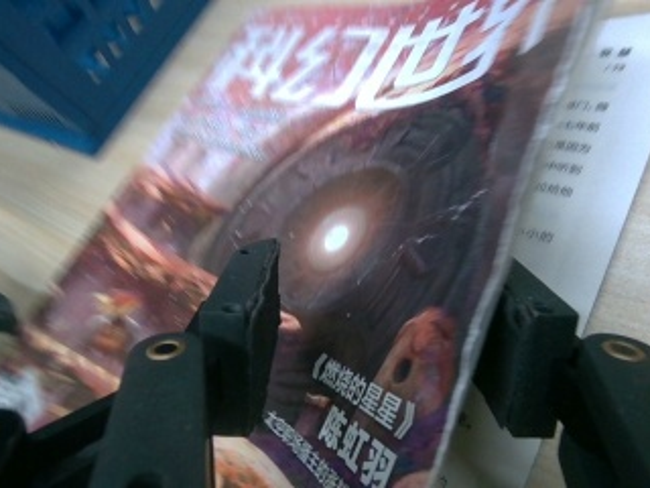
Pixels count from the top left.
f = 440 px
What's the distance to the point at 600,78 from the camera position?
That's 0.138 metres.
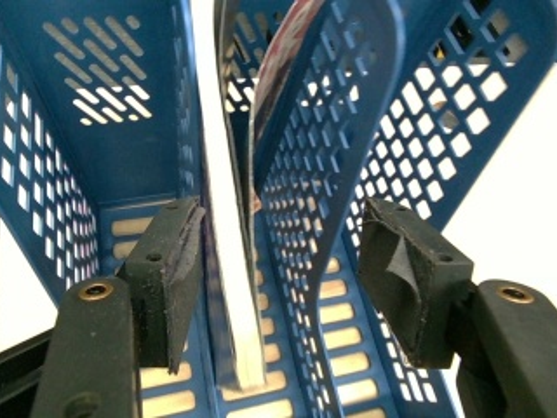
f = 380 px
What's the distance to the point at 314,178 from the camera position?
That's 0.259 metres.
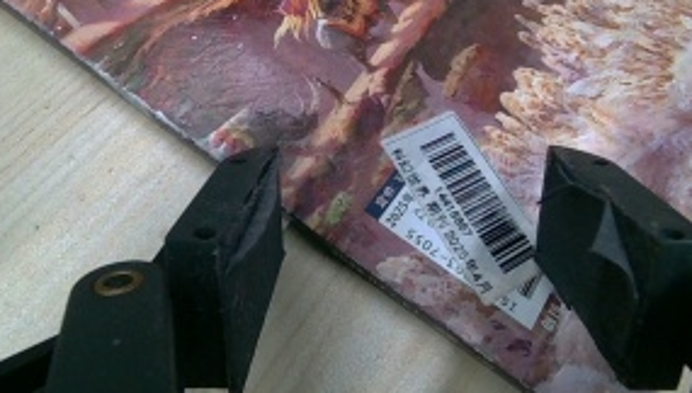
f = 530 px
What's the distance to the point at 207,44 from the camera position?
That's 0.127 metres.
